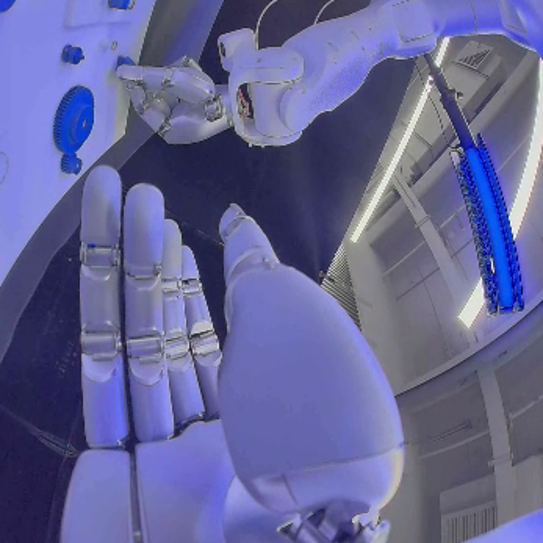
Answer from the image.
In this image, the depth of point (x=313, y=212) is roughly 50.8 in.
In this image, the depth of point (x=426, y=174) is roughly 102.0 in.
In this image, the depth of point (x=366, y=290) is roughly 89.9 in.
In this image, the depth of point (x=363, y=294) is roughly 86.3 in.
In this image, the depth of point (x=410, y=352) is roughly 91.5 in.
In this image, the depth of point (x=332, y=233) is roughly 55.0 in.
